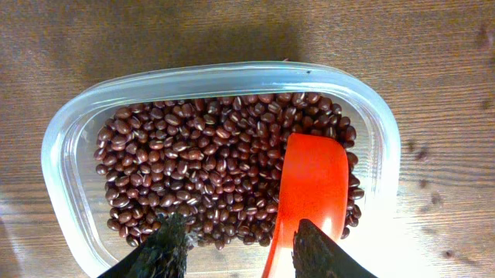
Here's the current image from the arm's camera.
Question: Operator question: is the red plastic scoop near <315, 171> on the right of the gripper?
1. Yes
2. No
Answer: 1

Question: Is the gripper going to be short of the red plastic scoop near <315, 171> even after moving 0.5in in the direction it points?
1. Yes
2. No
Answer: 1

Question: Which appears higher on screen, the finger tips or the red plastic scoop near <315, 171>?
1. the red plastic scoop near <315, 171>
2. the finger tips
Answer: 1

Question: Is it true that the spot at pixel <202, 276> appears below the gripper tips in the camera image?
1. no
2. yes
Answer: 2

